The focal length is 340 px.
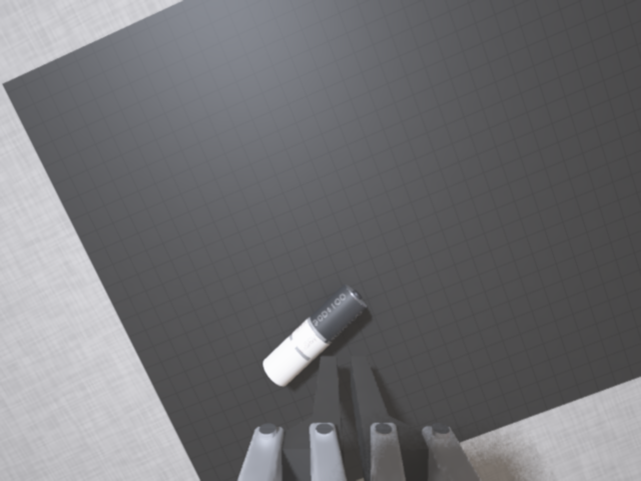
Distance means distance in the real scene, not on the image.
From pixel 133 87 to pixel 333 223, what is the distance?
102 millimetres

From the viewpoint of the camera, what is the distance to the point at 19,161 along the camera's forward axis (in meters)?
0.150

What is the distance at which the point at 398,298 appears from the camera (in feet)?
0.508

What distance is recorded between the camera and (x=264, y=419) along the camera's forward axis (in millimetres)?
163

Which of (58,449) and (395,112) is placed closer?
(395,112)

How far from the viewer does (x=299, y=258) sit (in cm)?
15.3

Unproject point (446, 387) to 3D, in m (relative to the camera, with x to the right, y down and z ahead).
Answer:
(0.058, 0.068, 0.160)

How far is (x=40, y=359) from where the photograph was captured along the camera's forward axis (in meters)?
0.161

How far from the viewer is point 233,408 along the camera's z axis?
162 millimetres

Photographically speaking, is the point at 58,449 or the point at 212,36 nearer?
the point at 212,36

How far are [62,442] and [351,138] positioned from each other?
0.649 ft

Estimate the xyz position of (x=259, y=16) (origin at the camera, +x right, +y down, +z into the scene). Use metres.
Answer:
(-0.025, -0.092, 0.141)

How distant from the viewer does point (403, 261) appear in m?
0.153

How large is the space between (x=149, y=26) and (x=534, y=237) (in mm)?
186

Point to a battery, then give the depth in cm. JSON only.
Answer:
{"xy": [314, 335], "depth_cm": 14.3}

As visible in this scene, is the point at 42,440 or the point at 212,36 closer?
the point at 212,36

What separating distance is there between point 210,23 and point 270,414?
17.4 centimetres

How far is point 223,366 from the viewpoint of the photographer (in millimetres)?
160
